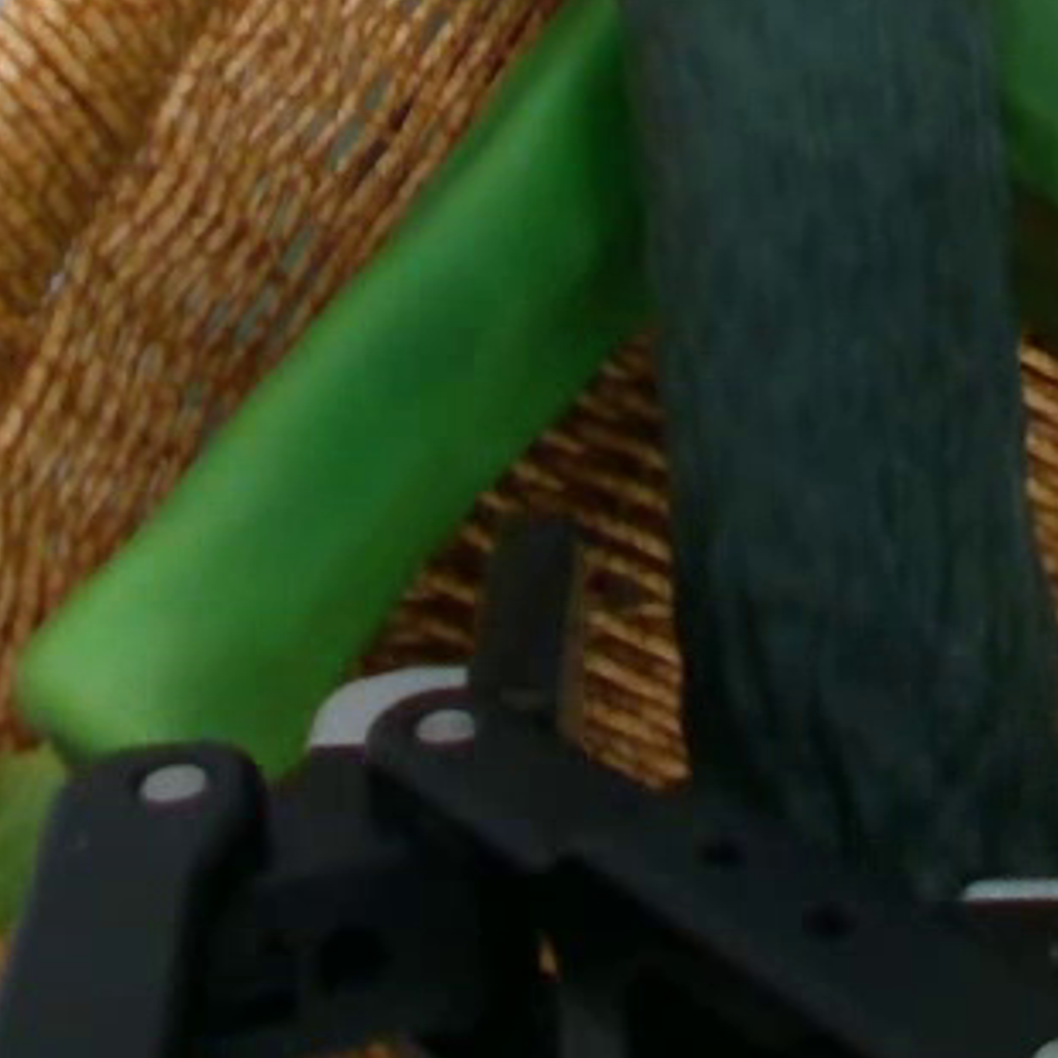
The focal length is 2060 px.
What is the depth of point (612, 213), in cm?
23.8
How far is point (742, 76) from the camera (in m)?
0.191
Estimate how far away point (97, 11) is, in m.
0.224
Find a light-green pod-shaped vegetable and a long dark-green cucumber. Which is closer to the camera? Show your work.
Light-green pod-shaped vegetable: at (339, 499), depth ≈ 22.3 cm
Long dark-green cucumber: at (813, 192), depth ≈ 18.8 cm
Depths: 18.8 < 22.3
Closer to the camera: long dark-green cucumber
